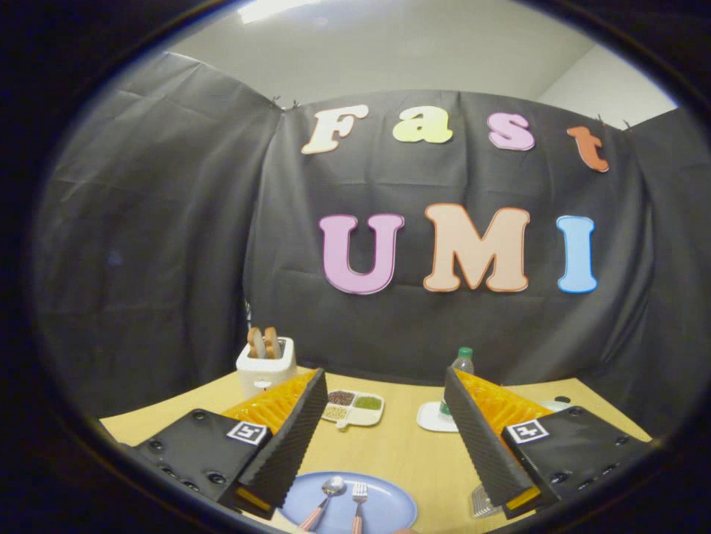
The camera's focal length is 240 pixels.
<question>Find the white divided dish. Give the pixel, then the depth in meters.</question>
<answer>(353, 406), 0.51 m</answer>
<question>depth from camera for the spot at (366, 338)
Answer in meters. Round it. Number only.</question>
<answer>0.78</answer>
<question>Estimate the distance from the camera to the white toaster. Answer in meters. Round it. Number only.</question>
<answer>0.44</answer>
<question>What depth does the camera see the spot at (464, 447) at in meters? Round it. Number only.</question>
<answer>0.33</answer>
